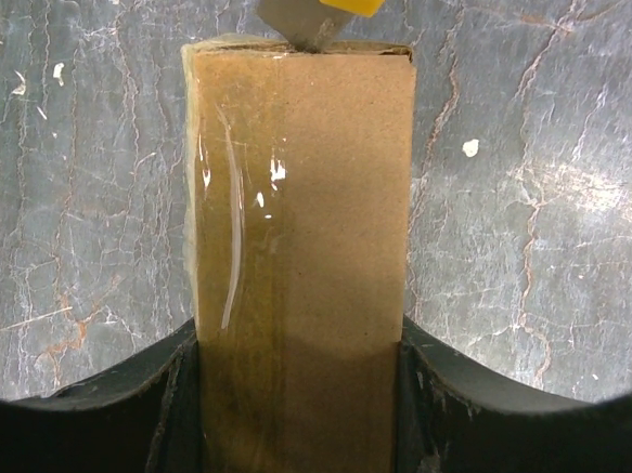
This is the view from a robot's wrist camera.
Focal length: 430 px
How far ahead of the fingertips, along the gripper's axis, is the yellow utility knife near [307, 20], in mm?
13 mm.
